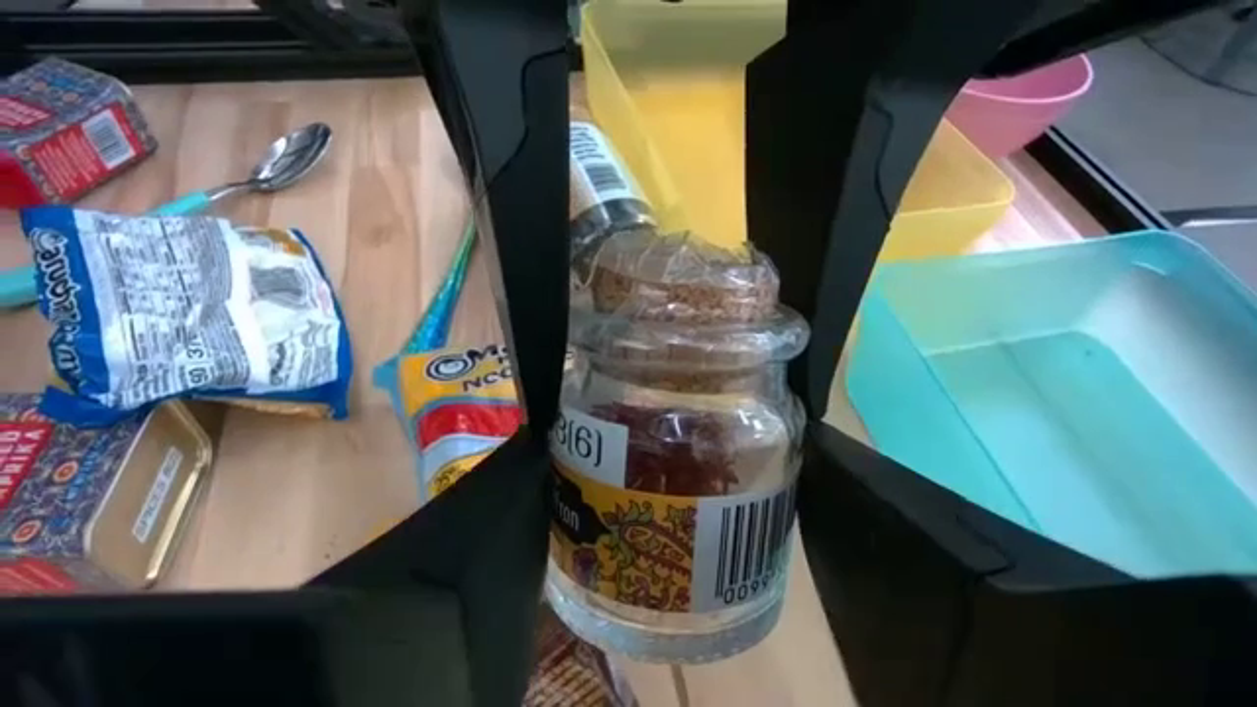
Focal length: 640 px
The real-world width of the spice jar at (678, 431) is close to 4 cm.
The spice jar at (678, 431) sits 9 cm from the camera.
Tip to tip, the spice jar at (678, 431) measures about 6 cm.
